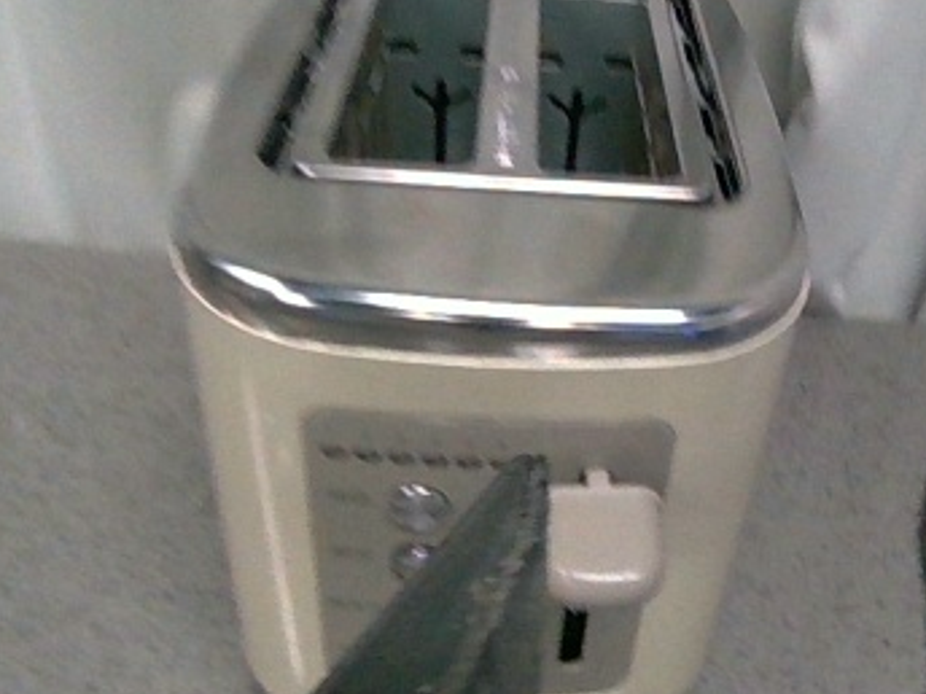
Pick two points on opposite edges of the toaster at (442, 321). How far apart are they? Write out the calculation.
Physical span ≈ 13.4 cm
Endpoints: (183, 288), (781, 366)
Span in pixels = √((781 - 183)² + (366 - 288)²) = 603 px
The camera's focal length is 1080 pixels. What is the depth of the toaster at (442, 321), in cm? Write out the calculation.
Depth = focal length × physical span / span in pixels = 1080 × 13.4 / 603 = 24.0 cm
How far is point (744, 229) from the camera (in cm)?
25.5
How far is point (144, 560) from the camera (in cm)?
38.0
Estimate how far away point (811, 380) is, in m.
0.51
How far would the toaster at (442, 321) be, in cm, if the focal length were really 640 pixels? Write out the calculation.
Depth = focal length × physical span / span in pixels = 640 × 13.4 / 603 = 14.2 cm
